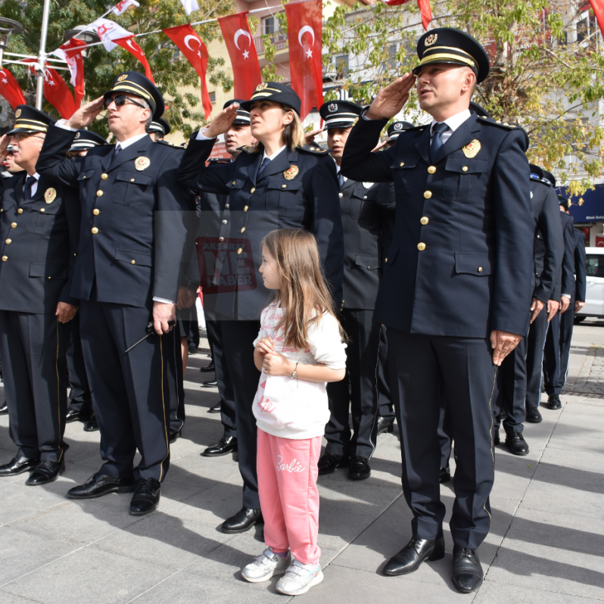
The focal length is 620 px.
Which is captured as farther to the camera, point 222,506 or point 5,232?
point 5,232

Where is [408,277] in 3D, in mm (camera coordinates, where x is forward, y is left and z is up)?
(2801, -484, 112)

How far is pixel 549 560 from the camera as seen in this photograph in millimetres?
2783

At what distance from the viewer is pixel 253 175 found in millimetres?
3299

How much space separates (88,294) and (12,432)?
1.23 meters

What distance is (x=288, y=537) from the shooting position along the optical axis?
2.49m

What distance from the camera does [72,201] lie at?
3.94 meters

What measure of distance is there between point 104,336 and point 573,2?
10998 millimetres

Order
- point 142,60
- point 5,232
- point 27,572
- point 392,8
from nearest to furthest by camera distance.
point 27,572, point 5,232, point 142,60, point 392,8

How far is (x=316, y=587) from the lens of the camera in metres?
2.52

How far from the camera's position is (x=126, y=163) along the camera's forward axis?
3516mm

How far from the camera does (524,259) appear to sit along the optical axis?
8.55 feet

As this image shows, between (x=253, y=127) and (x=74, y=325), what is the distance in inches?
117

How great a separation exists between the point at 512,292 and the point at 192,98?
653 inches

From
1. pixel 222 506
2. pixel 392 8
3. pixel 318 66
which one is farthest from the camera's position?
pixel 392 8

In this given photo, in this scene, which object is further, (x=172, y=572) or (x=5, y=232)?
(x=5, y=232)

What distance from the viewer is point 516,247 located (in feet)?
8.52

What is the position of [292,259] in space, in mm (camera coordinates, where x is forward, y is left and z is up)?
(2559, 39, 178)

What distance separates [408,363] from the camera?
9.32 ft

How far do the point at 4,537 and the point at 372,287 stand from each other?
8.32 ft

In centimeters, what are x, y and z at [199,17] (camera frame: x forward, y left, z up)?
(1684, 281, 778)

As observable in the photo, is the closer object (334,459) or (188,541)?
(188,541)

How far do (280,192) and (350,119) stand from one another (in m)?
1.39
